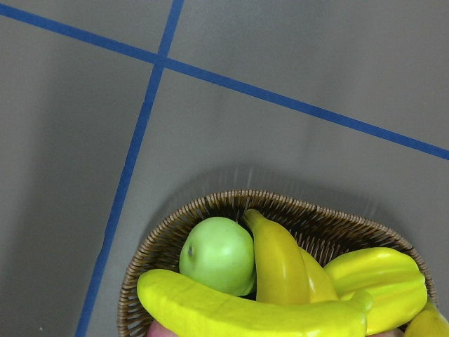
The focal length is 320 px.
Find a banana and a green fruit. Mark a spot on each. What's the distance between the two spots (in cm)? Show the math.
Banana: at (281, 274), depth ~ 24.6 cm
Green fruit: at (217, 253), depth ~ 26.9 cm
Gap across the image ~ 5.0 cm
Depth gap = 26.9 - 24.6 = 2.3 cm
Total distance = sqrt(gap across the image**2 + depth gap**2) = sqrt(5.0**2 + 2.3**2) = 5.5 cm
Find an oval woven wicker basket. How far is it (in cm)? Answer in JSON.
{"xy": [327, 233], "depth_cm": 32.9}
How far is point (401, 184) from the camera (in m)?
0.354
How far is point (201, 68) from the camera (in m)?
0.324
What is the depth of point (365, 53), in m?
0.339
